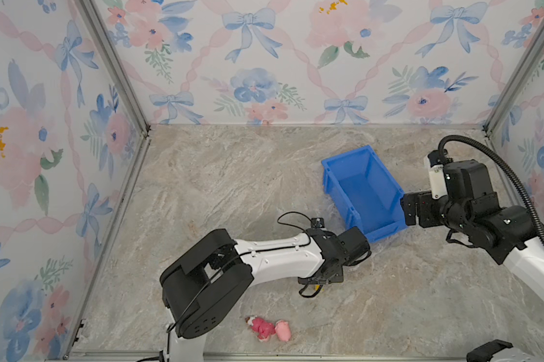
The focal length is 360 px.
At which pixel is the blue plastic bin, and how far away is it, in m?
(357, 183), 1.075 m
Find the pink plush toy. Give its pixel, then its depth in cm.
(263, 329), 79.3 cm
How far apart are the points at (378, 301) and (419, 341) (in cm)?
12.0
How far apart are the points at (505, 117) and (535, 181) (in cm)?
24.5
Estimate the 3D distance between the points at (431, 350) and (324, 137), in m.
0.67
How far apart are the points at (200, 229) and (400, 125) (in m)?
0.75
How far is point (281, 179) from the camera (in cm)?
109.1
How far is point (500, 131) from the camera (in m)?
1.22
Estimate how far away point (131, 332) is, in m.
0.83
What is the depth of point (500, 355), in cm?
64.2
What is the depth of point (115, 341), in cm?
81.1
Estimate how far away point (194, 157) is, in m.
1.15
